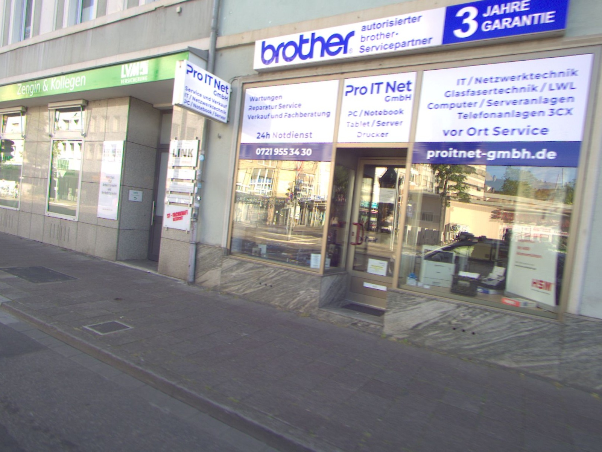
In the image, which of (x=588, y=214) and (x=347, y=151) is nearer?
(x=588, y=214)

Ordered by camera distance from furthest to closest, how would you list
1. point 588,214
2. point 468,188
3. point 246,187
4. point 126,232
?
1. point 468,188
2. point 126,232
3. point 246,187
4. point 588,214

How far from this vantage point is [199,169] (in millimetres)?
6325

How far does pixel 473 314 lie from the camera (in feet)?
13.4

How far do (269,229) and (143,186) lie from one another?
3191mm

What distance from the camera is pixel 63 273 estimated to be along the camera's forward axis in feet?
20.4

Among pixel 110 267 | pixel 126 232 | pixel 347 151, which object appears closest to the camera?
pixel 347 151

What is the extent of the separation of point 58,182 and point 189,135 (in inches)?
187

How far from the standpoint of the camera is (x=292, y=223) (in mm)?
7266

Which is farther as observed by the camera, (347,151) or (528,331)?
(347,151)

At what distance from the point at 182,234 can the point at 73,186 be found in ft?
12.2

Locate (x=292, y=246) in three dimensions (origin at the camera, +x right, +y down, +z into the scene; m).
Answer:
(-0.15, 0.36, 6.52)

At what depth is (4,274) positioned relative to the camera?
580 centimetres

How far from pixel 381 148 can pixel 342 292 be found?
7.29 ft

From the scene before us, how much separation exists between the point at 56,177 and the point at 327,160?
7420 millimetres

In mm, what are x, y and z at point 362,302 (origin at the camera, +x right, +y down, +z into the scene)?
(959, 1142, 5698)

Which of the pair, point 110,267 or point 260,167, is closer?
point 260,167

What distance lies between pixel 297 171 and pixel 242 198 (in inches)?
81.4

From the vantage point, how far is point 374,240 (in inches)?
329

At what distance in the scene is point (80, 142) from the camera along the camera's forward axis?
962 centimetres

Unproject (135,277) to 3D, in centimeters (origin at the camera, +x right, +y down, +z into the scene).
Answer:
(-288, 87, 651)

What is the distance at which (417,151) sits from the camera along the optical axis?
458 centimetres

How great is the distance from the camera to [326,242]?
5167mm
